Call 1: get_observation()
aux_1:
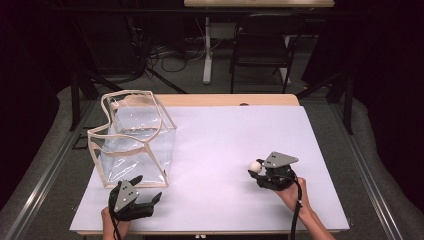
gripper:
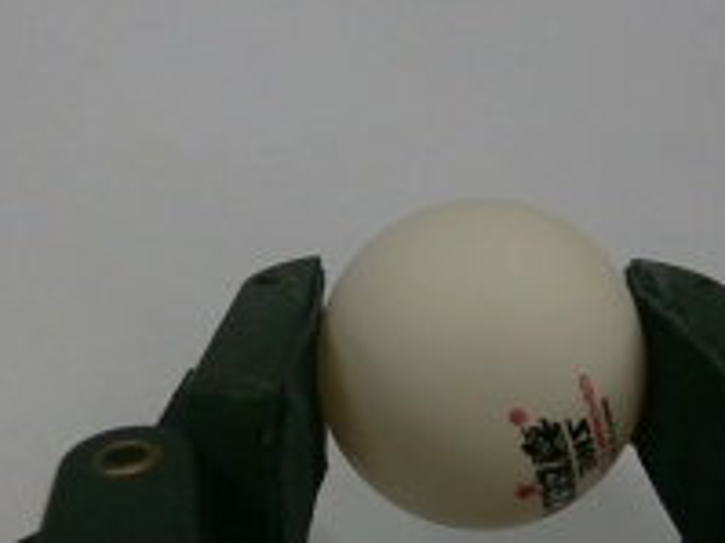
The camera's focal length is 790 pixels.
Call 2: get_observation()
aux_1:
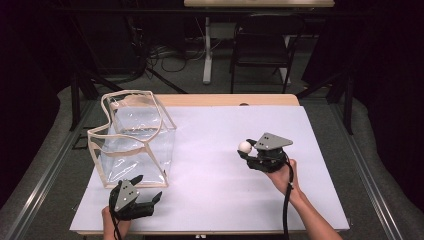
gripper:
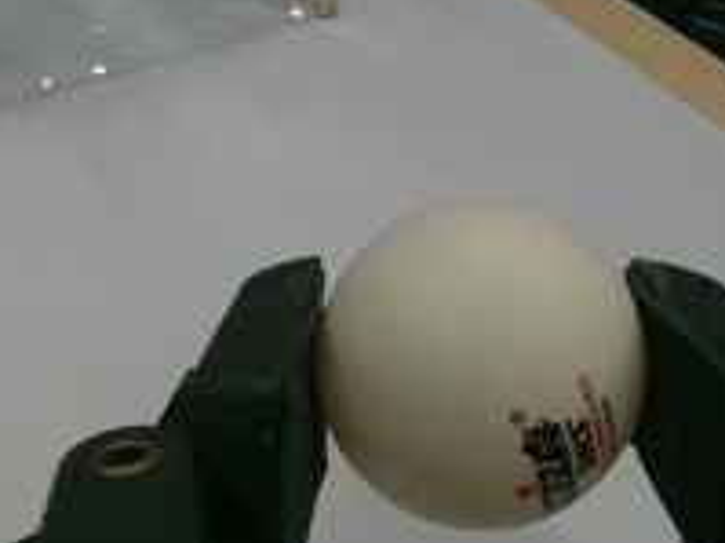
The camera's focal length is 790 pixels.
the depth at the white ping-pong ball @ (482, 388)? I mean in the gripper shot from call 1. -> Approximately 7.6 cm.
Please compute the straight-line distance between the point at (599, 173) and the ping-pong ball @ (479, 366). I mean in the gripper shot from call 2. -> It's about 28.0 cm.
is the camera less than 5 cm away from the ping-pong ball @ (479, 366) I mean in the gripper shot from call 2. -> no
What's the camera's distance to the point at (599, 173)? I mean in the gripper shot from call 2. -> The point at (599, 173) sits about 33.8 cm away.
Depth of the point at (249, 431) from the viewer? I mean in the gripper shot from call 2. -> 7.1 cm or so.
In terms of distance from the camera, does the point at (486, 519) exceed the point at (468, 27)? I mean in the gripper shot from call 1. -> no
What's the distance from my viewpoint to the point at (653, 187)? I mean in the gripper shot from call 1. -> Somewhere near 21.4 cm.
